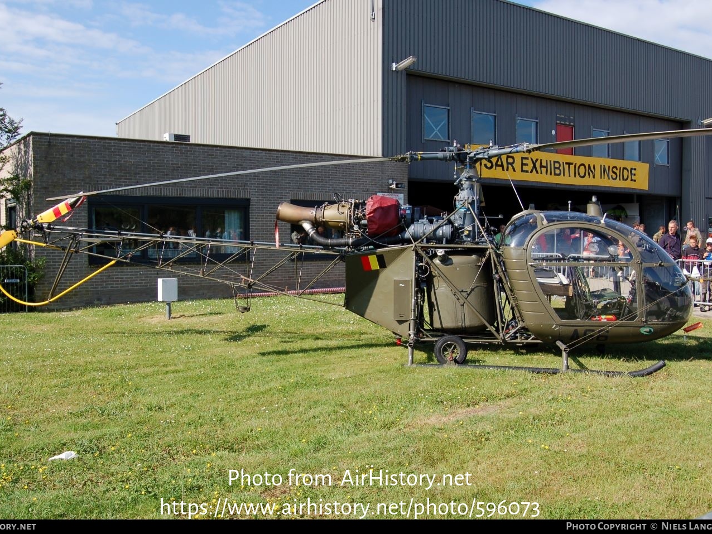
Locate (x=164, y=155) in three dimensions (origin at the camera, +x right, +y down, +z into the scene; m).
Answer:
(-5.02, -2.92, 15.89)

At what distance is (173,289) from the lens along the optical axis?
1258 centimetres

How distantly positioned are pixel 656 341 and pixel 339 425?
6804 millimetres

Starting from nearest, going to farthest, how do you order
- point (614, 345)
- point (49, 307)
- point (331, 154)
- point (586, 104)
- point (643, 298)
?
point (643, 298)
point (614, 345)
point (49, 307)
point (331, 154)
point (586, 104)

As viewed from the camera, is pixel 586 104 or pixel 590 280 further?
pixel 586 104

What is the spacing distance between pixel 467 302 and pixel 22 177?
1235 cm

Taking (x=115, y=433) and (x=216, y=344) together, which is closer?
(x=115, y=433)

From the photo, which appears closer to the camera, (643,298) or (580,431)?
(580,431)

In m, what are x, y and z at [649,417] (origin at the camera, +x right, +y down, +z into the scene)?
(2.94, 1.51, 6.14)

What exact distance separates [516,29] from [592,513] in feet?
69.3

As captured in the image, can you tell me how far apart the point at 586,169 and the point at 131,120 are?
2982 centimetres

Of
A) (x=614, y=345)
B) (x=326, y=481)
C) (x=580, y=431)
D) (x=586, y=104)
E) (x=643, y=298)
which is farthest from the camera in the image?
(x=586, y=104)

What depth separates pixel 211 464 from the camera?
16.4 ft

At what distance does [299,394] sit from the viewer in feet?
23.2

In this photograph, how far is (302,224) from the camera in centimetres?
917

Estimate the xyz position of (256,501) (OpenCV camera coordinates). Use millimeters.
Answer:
(-712, 1679, 4344)

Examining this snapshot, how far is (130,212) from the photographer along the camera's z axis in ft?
50.9

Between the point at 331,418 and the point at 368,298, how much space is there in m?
3.21

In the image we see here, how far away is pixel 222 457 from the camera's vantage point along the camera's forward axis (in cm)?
516

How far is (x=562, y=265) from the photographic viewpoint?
802 cm

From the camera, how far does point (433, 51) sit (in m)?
20.1

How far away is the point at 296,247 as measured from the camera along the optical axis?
32.4 feet

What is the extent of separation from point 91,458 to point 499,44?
2046cm
